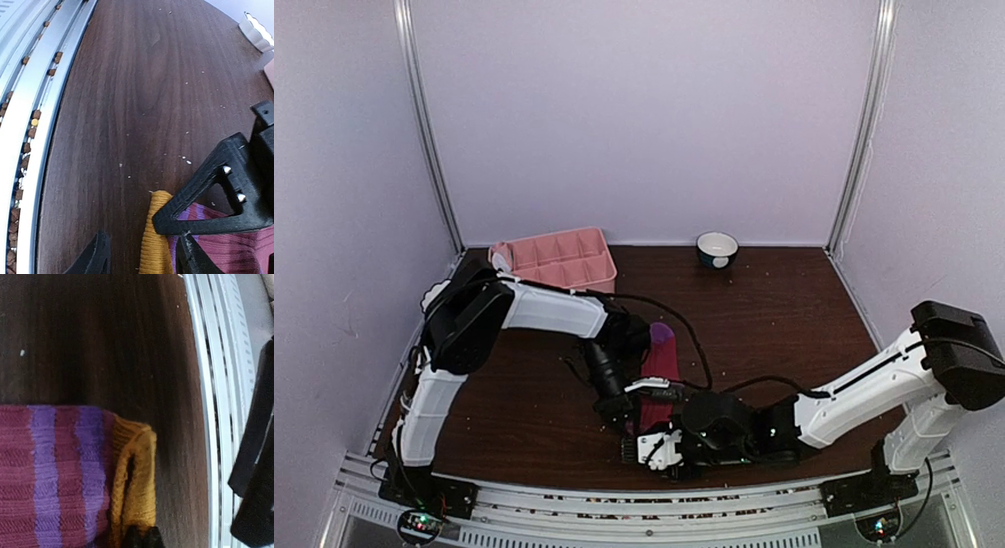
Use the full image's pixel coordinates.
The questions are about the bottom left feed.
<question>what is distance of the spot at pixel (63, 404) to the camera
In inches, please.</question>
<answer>3.3 inches</answer>
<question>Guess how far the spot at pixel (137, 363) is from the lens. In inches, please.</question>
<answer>4.4 inches</answer>
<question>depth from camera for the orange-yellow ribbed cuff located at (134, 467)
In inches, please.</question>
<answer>3.4 inches</answer>
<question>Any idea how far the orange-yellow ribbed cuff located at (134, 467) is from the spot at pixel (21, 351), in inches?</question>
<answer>2.4 inches</answer>
